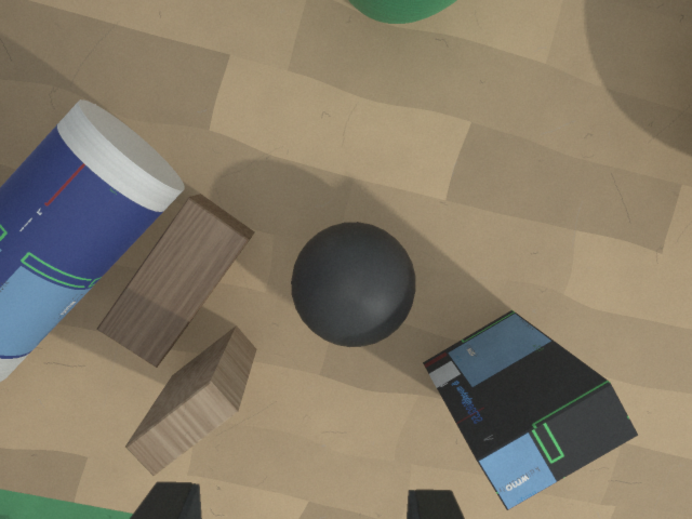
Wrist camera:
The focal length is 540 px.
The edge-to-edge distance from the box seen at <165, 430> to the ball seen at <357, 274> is 0.040 meters.
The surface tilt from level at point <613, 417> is 0°.
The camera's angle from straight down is 11°.
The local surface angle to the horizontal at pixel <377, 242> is 57°.
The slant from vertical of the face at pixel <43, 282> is 55°.
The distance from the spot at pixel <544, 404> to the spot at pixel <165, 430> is 0.168 meters.
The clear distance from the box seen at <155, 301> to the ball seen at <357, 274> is 0.027 meters.
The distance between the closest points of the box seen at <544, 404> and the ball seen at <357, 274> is 0.040 meters.
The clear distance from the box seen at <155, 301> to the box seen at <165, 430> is 0.013 meters.
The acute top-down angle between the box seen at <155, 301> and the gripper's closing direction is 55°.
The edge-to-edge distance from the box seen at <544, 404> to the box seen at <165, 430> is 0.102 meters.
